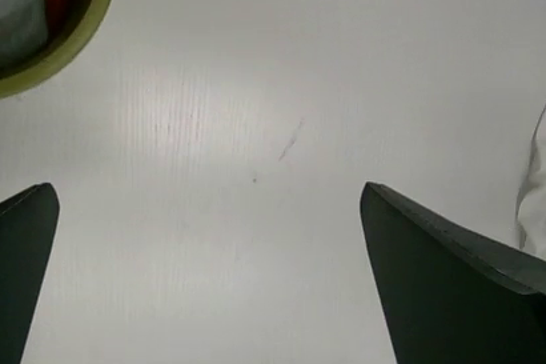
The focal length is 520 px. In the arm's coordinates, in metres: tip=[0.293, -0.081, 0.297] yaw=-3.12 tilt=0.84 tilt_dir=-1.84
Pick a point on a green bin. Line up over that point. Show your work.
Green bin: pixel (97, 4)
Where the gripper would land: (103, 120)
Gap right in the image ≈ -0.019 m
Gap up in the image ≈ 0.069 m
Image right, in the arm's axes = (cos(yaw), sin(yaw)) = (cos(-3.12), sin(-3.12)) = (-1.000, -0.022)
Image up, in the arm's axes = (-sin(yaw), cos(yaw)) = (0.022, -1.000)
Move = gap right × image right + gap up × image up = -0.019 × (-1.000, -0.022) + 0.069 × (0.022, -1.000) = (0.021, -0.069) m
Target = tip + move = (0.293, -0.081) + (0.021, -0.069) = (0.314, -0.150) m
Length of the move = √(0.021² + (-0.069)²) = 0.072 m
Lined up before the move (within 0.02 m)? 0.072 ≥ 0.02, so no
